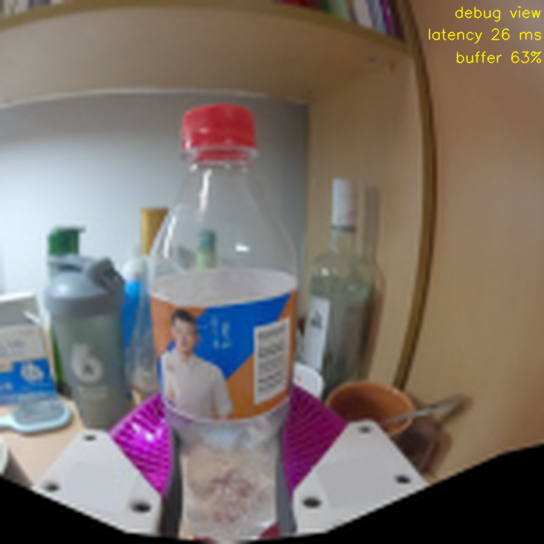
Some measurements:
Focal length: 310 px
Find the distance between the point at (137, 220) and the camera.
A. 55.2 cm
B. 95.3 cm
A. 55.2 cm
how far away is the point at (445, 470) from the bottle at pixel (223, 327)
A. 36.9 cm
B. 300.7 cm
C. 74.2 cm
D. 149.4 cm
A. 36.9 cm
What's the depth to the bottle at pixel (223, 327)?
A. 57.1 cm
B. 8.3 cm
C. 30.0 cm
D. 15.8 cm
B. 8.3 cm
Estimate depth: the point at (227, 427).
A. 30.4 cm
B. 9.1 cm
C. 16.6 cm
B. 9.1 cm
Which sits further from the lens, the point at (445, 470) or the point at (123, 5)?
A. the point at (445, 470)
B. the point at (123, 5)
A. the point at (445, 470)
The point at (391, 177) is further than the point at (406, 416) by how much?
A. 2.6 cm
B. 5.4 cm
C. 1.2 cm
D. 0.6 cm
B. 5.4 cm
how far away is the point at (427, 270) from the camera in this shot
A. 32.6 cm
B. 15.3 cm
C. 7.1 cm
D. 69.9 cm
A. 32.6 cm
